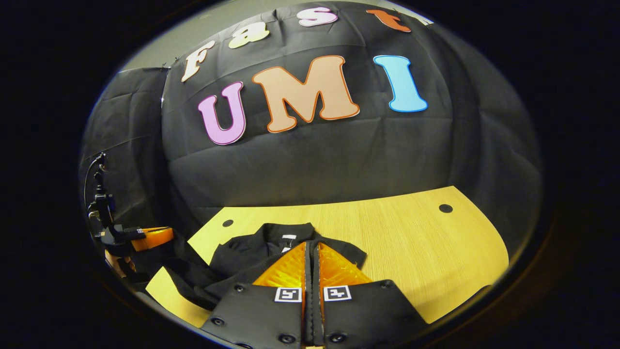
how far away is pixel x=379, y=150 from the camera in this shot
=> 52.1 cm
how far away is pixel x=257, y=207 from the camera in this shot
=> 71.2 cm
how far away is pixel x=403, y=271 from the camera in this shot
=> 25.7 cm
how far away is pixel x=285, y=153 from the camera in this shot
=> 59.9 cm
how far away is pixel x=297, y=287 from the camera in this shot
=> 7.6 cm
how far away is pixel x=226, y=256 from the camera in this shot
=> 40.3 cm
